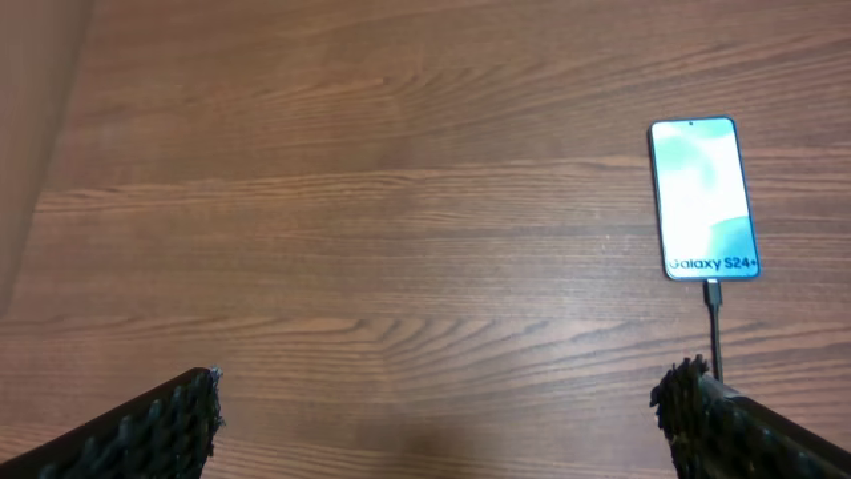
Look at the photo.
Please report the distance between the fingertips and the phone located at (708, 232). 15.5 inches from the fingertips.
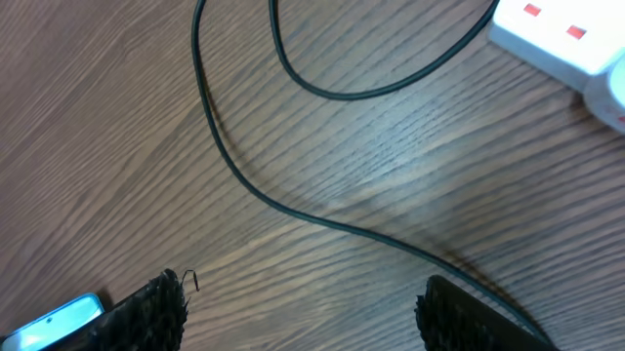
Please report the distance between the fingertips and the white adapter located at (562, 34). 6.7 inches from the fingertips.
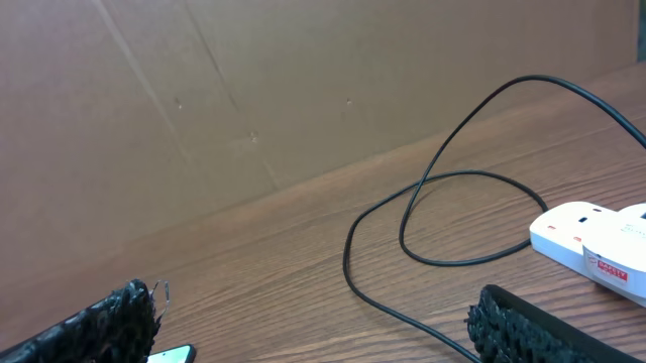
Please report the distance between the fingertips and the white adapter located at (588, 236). 9.8 inches from the fingertips.
